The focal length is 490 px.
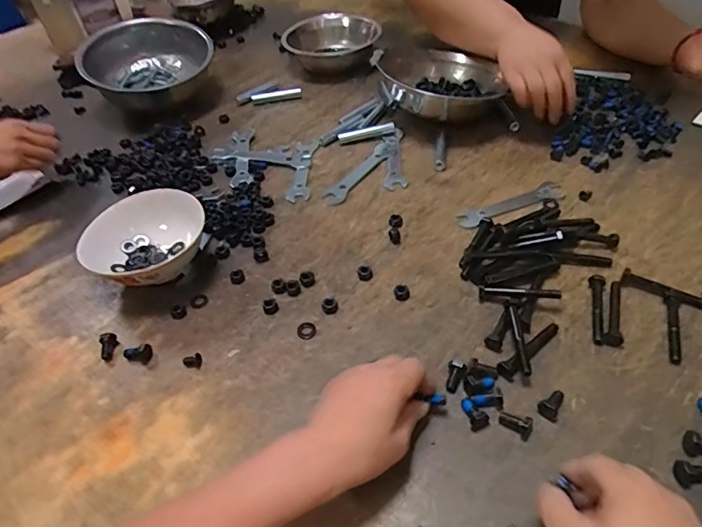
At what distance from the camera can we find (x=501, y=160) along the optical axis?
27.95 inches

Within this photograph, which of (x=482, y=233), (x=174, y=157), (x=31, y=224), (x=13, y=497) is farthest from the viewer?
(x=174, y=157)

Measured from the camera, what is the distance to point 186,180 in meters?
0.711

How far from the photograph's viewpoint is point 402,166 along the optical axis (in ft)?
2.344

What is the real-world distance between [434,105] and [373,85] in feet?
0.685

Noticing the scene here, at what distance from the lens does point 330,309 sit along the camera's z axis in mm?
522

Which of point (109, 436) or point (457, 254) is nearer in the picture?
point (109, 436)

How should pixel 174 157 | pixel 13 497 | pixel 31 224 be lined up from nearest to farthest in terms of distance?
pixel 13 497
pixel 31 224
pixel 174 157

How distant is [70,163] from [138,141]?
0.359 ft

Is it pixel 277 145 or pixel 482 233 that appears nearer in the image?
pixel 482 233

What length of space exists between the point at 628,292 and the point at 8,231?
0.784m

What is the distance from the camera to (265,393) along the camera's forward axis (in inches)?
18.09

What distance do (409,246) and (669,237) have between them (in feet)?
0.993

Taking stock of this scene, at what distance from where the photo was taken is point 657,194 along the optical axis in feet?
2.065

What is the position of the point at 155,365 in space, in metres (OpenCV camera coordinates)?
(-0.198, 0.103, 0.495)

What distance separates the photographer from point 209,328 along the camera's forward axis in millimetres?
523

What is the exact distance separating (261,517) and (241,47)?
107.2 centimetres

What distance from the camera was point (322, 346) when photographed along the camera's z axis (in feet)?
1.629

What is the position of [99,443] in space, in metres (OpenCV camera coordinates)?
(-0.226, 0.162, 0.441)

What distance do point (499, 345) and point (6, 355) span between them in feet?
1.699

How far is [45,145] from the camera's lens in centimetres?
71.0

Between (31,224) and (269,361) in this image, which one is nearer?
(269,361)

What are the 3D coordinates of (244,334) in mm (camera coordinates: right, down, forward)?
(-112, 75, 514)
